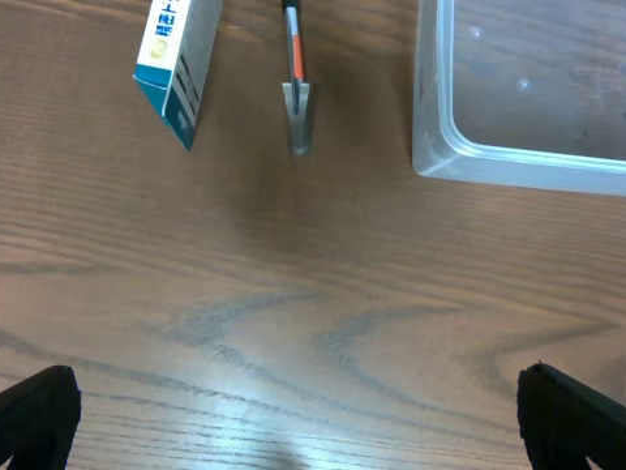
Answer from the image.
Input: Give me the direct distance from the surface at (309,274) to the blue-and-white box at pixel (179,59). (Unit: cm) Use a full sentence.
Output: The 3D distance between the surface at (309,274) and the blue-and-white box at pixel (179,59) comes to 16 centimetres.
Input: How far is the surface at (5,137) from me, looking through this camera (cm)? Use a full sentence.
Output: The surface at (5,137) lies at roughly 30 centimetres from the camera.
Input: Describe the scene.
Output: A wooden tabletop with dark grain fills most of the view. Along the top are a small teal and white box, a thin tool with a metal end, and a clear plastic container. Two black gripper fingers show at the bottom corners.
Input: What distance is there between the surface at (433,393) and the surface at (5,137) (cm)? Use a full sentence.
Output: Taking depth into account, the surface at (433,393) and the surface at (5,137) are 36 centimetres apart.
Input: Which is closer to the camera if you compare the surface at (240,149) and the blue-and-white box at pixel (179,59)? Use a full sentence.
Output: Comparing the surface at (240,149) and the blue-and-white box at pixel (179,59), the smaller distance from the camera belongs to the blue-and-white box at pixel (179,59).
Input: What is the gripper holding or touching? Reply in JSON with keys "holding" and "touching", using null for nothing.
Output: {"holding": null, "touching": null}
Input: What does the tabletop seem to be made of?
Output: It seems to be made of wood, or something with a wood-grain finish.
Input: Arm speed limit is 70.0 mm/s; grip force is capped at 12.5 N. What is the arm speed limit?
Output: The arm speed limit is 70.0 mm/s.
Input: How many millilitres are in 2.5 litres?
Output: 2500 millilitres
